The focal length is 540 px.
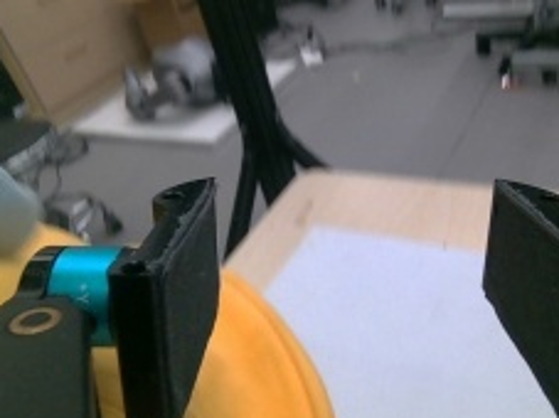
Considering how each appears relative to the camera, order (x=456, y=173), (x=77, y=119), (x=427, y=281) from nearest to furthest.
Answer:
(x=427, y=281) → (x=456, y=173) → (x=77, y=119)

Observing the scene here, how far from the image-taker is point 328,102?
2.212 metres

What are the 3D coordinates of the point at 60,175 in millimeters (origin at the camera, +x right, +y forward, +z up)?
(-918, 2288, 142)

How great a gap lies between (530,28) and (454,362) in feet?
7.091

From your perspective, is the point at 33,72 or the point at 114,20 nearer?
the point at 33,72

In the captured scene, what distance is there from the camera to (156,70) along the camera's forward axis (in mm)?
2391

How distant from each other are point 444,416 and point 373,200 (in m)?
0.262

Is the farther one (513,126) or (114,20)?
(114,20)

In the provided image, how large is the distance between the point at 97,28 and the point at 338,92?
1357mm

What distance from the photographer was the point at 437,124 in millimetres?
1860

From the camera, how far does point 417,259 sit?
0.438 metres

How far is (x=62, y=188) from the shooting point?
2.196m

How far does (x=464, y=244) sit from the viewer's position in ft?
1.518

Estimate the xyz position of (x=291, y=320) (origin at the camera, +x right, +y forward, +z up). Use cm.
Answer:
(1.0, 42.0, -8.7)

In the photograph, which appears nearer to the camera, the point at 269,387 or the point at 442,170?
the point at 269,387

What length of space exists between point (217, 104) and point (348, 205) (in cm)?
188.5

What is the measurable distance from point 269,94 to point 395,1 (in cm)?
196.9

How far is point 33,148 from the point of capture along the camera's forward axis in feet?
4.748

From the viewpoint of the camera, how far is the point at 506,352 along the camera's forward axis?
0.347m

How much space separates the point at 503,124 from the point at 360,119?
524 millimetres

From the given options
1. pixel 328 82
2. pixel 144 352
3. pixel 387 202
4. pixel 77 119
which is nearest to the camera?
pixel 144 352

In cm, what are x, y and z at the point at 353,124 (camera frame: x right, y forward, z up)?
(28.4, 201.2, 32.3)

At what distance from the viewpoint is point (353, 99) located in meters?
2.169
